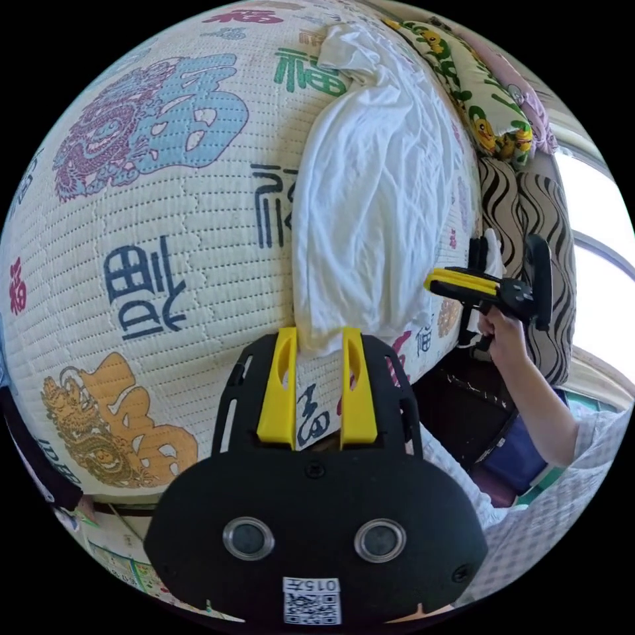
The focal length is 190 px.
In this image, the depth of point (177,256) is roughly 98mm.
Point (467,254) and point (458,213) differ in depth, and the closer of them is point (458,213).
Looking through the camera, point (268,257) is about 134mm away.
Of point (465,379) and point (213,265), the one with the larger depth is point (465,379).
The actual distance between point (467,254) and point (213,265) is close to 637mm.
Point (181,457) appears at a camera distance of 128mm.
